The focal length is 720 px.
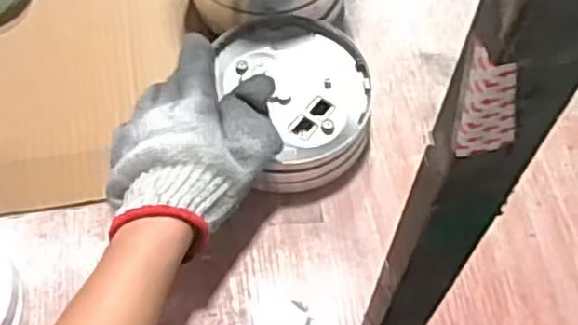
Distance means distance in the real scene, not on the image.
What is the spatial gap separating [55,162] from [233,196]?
182 mm

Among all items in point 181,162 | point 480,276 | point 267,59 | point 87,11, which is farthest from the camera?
point 87,11

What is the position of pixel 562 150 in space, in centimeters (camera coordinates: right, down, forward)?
(21.5, -0.9, 58.1)

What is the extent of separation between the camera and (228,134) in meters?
0.496

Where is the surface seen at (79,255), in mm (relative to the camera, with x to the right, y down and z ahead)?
(-162, 72, 546)

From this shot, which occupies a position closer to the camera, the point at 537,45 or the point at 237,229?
the point at 537,45

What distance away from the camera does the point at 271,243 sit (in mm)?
551

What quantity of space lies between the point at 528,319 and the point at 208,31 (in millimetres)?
359

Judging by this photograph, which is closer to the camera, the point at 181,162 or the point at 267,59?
the point at 181,162

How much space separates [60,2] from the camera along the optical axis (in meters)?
0.659

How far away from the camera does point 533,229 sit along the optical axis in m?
0.553

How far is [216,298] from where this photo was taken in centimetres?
52.5

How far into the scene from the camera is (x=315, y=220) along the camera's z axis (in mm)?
561

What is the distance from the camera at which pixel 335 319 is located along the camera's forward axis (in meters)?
0.520

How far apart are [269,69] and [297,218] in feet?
0.406

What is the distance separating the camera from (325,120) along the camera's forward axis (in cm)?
56.6

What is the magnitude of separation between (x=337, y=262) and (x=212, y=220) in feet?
0.383

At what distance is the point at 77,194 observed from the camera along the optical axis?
57.7 centimetres

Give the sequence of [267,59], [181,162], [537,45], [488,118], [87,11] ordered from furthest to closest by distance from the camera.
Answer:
1. [87,11]
2. [267,59]
3. [181,162]
4. [488,118]
5. [537,45]

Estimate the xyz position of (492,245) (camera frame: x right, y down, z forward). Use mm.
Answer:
(150, 61, 539)

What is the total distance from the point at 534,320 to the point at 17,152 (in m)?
0.423

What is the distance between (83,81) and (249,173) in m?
0.207

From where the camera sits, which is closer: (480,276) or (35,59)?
(480,276)
